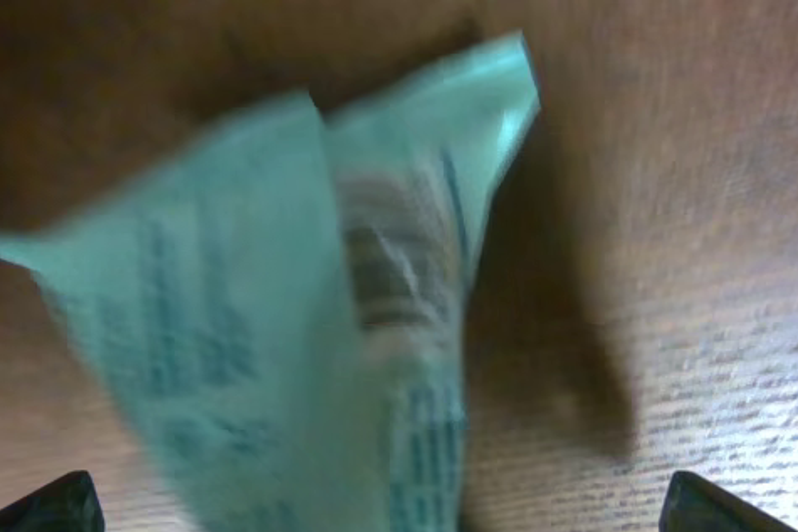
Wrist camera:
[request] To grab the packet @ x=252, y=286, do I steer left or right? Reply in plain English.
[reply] The packet @ x=252, y=286 lies to the gripper's left.
